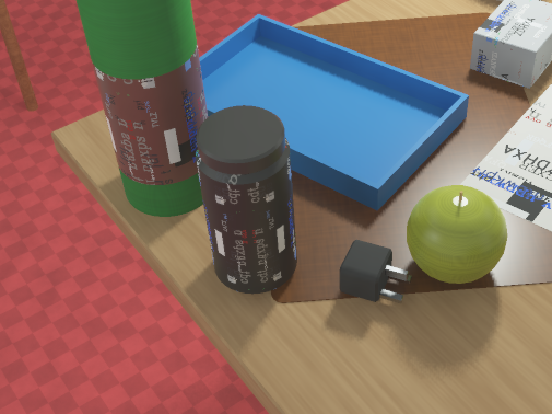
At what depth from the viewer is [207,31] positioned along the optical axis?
2297 millimetres

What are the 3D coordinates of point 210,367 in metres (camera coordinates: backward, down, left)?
(-1.546, 0.282, 0.116)

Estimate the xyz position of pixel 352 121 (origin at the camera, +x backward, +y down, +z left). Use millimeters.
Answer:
(-880, -86, -77)

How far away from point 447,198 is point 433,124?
0.192 metres

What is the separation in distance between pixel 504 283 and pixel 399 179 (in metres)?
0.141

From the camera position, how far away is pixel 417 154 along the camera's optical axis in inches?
32.05

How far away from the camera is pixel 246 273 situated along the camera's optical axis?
2.322 feet

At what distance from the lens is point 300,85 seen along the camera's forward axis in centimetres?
92.6

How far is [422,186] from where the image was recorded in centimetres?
81.2

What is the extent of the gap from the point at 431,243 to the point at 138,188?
27.0 cm

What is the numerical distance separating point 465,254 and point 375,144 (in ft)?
0.678

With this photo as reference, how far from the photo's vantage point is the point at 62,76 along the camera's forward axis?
7.199ft

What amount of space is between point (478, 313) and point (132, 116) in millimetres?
324

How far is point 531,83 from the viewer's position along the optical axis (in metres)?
0.902

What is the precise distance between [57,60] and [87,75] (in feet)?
0.366

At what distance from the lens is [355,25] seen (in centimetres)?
100.5

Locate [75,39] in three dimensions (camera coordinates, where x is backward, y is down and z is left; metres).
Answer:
(-2.305, -0.436, 0.523)

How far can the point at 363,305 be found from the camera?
719 millimetres
